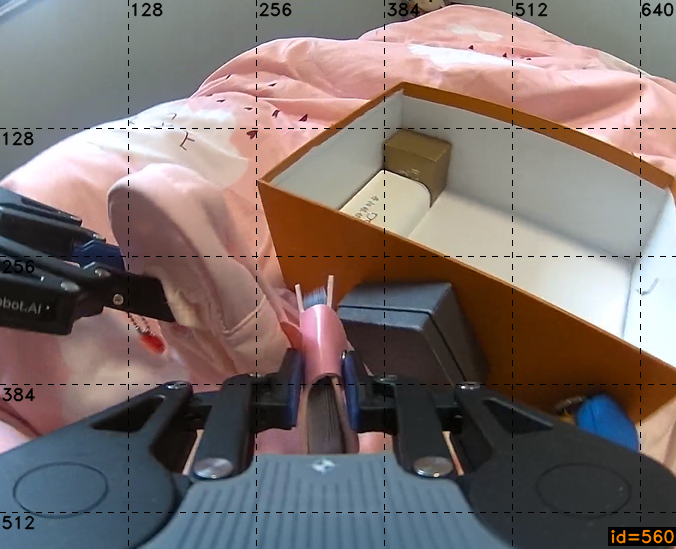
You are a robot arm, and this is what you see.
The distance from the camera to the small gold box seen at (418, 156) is 358 mm.
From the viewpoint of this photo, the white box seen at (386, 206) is 352 mm away.
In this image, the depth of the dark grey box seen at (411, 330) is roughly 182 mm.
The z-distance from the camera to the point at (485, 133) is 339 mm.
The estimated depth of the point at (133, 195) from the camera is 127 mm.
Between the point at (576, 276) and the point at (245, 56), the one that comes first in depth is the point at (576, 276).
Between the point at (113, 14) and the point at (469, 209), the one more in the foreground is the point at (469, 209).
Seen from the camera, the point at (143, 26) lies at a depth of 982 mm.
